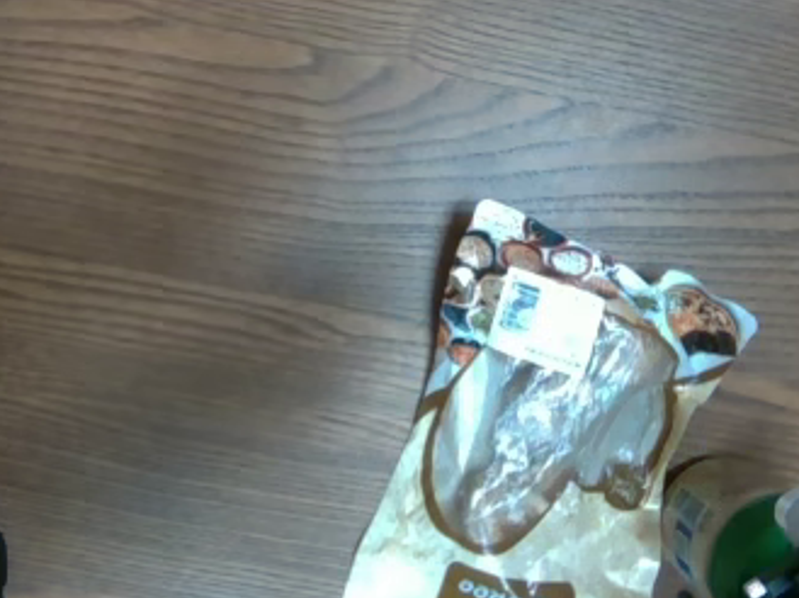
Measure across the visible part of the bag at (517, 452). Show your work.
True span: about 12.8 cm
Opposite edges: (418, 419), (658, 499)
Span in pixels = sqrt((658 - 418)^2 + (499 - 419)^2) = 253 px
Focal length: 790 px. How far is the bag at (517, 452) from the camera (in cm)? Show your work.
Depth = focal length * true span / span in pixels = 790 * 12.8 / 253 = 40.0 cm
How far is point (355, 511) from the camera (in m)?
0.397
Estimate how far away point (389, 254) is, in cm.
39.3
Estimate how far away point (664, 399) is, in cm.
39.4
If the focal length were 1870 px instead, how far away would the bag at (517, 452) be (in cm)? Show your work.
Depth = focal length * true span / span in pixels = 1870 * 12.8 / 253 = 94.6 cm
